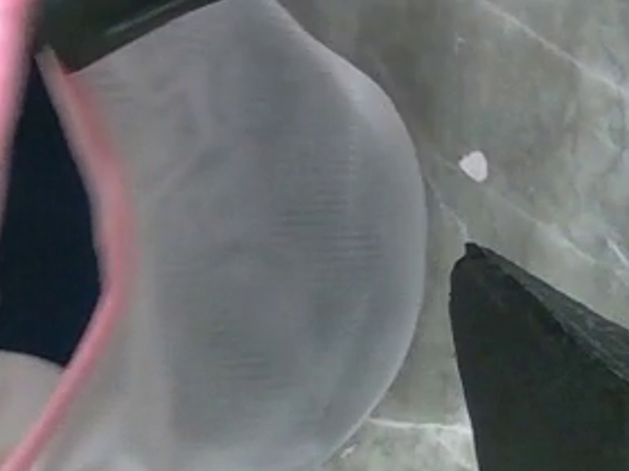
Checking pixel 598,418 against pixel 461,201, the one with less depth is pixel 598,418.
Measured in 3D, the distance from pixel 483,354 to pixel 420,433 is 19.9 centimeters.
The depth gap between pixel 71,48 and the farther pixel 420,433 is 15.6 centimeters.
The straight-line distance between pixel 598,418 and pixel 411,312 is 22.7 centimeters.
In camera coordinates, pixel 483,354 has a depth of 13.4 centimeters.
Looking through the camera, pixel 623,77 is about 32.4 centimeters away.
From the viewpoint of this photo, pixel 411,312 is 32.3 centimeters away.
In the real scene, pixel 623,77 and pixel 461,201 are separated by 6.6 centimeters, point to point.
